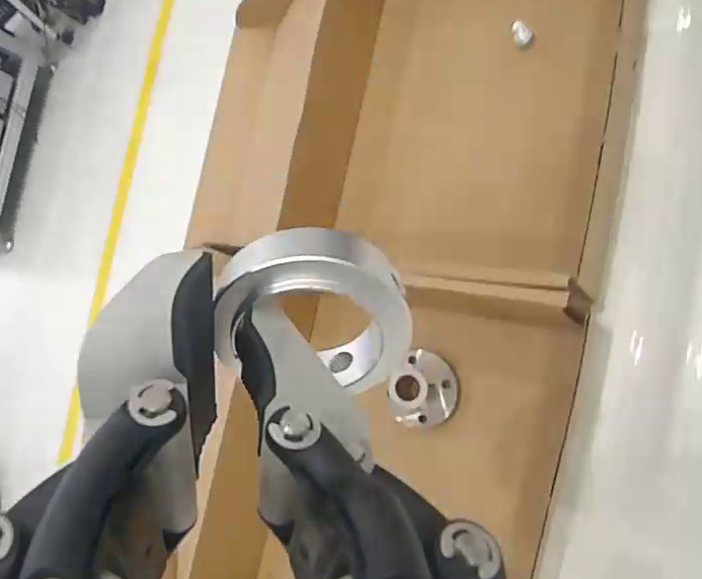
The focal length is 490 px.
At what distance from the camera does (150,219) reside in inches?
71.27

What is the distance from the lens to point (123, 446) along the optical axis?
7.5 cm

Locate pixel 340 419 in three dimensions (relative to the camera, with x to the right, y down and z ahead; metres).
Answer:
(-0.002, 0.025, 0.097)

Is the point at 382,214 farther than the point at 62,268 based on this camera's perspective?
No

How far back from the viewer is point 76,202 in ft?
7.139

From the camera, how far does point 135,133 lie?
1.990 meters

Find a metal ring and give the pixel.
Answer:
(373, 312)

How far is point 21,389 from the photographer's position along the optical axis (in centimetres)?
214.3

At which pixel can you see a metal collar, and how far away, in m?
(322, 266), 0.123 m

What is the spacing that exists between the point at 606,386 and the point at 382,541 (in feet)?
0.939

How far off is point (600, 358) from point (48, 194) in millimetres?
2782

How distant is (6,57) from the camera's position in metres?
2.536

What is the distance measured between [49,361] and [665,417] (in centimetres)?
235.7

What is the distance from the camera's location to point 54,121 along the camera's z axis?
250.6 centimetres

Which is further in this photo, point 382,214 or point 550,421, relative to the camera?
point 382,214

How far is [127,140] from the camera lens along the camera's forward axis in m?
2.014

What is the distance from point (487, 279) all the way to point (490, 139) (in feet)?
0.469

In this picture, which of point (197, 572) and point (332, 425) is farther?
point (197, 572)

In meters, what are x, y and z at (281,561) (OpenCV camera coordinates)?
(-0.056, 0.232, 0.403)
